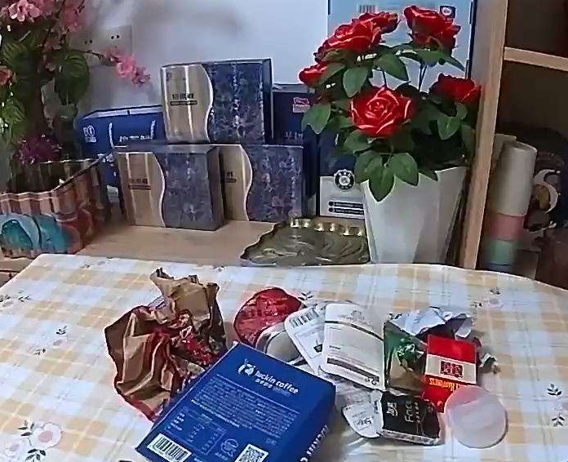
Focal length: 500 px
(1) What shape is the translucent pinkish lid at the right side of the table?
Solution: Round
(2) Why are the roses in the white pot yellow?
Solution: The roses in the white pot are red, not yellow.
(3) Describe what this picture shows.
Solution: A table with a checked floral cloth holds a blue coffee box and a pile of used packaging, with gift boxes and potted flowers on a surface behind it.
(4) Compute the depth of the blue box at (243,428) in camera coordinates.
Solution: 40.6 centimeters
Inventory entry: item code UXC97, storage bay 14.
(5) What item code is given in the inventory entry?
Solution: UXC97
